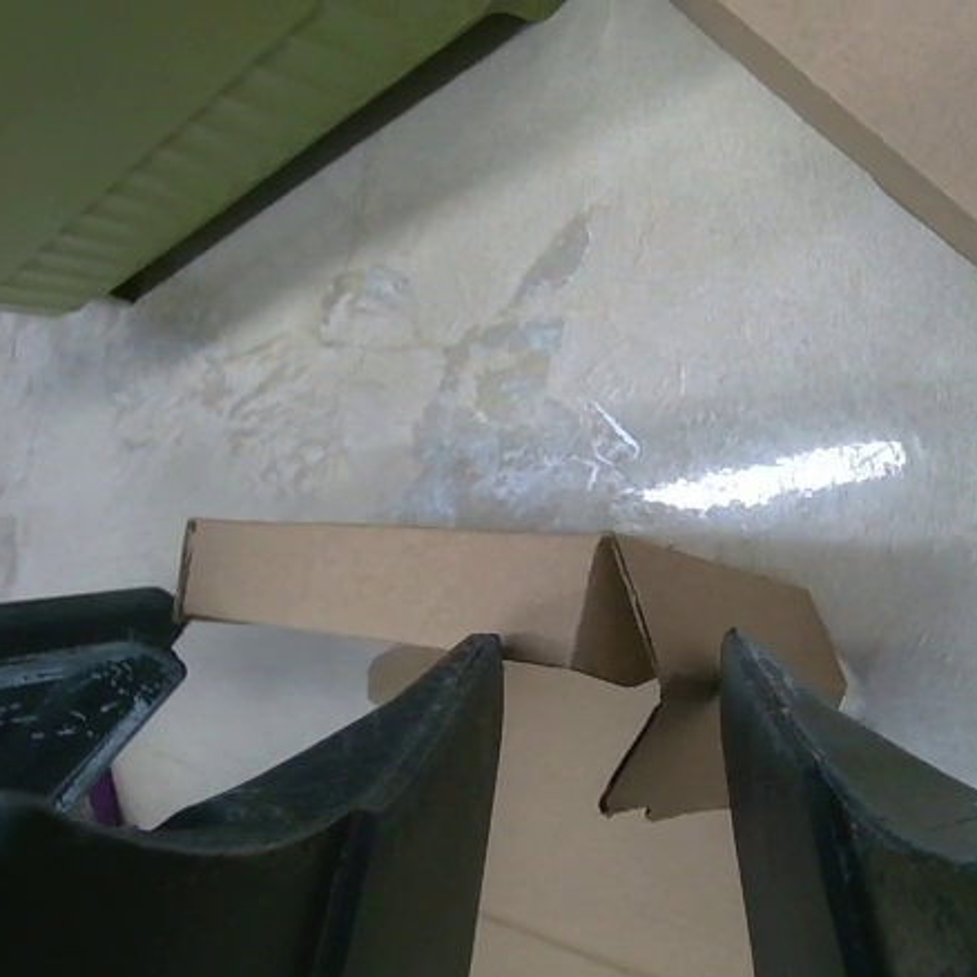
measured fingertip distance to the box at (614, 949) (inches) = 5.3
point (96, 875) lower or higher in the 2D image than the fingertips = lower
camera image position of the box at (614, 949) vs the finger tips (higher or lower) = lower
